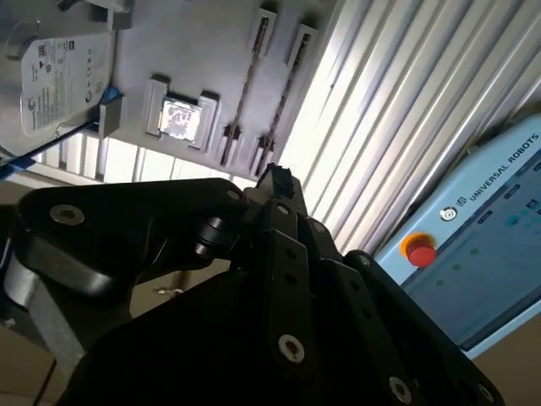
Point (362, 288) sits 4 inches from the camera.
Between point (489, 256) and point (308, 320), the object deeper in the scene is point (489, 256).
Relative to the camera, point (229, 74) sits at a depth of 12 inches.
